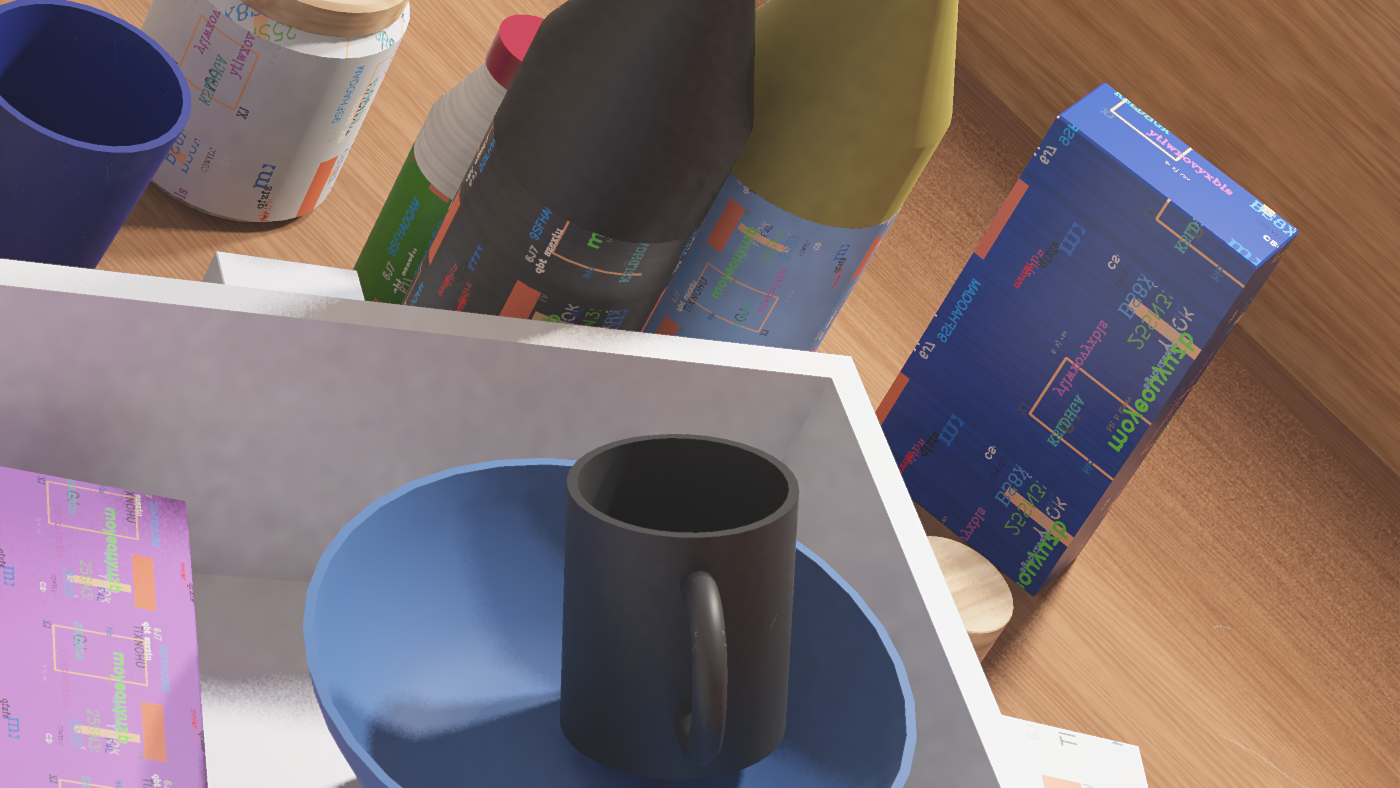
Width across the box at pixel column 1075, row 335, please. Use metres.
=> 0.09 m
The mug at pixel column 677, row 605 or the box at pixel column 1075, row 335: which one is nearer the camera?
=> The mug
